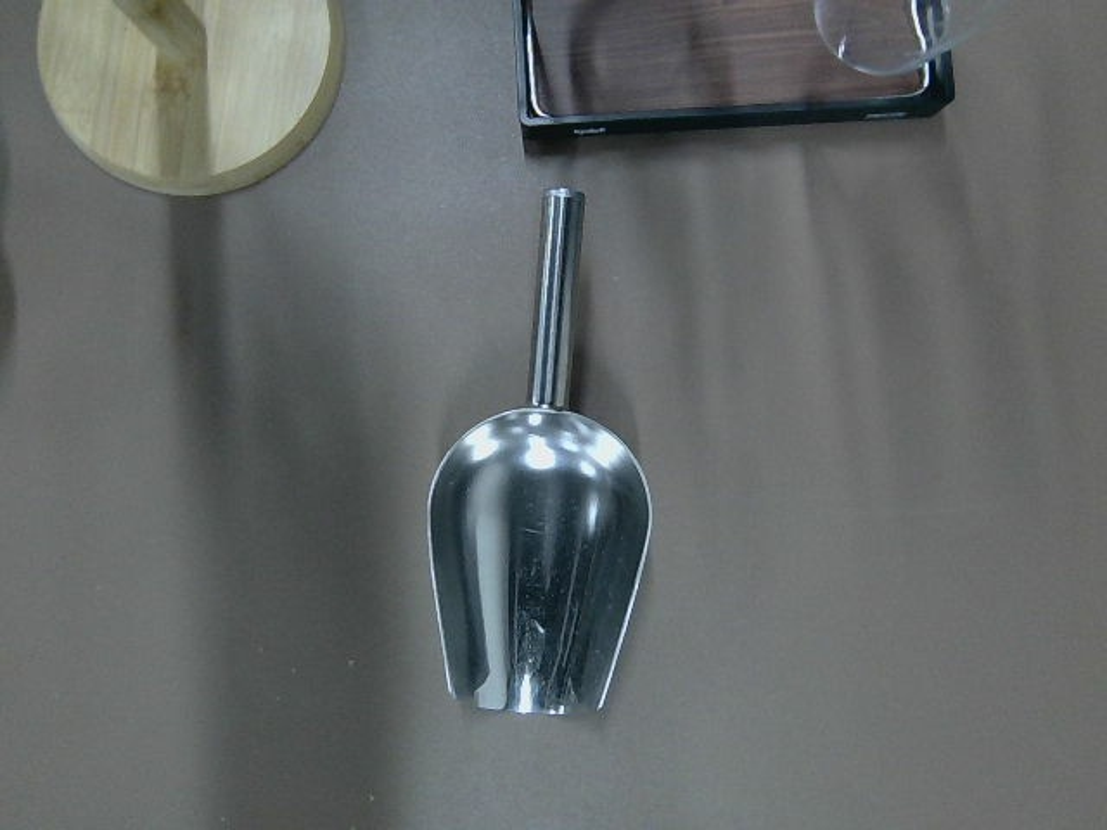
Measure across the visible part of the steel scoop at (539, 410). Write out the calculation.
Actual size ≈ 21.4 cm
Endpoints: (539, 244), (539, 715)
Size in pixels = 715 − 244 = 471 px
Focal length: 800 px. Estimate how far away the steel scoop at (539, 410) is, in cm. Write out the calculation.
Distance from the camera = focal length × actual size ÷ size in pixels = 800 × 21.4 ÷ 471 = 36.3 cm
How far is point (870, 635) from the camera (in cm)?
38.5
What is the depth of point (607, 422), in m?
0.391
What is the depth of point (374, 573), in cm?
38.5
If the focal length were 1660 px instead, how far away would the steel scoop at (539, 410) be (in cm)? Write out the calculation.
Distance from the camera = focal length × actual size ÷ size in pixels = 1660 × 21.4 ÷ 471 = 75.4 cm
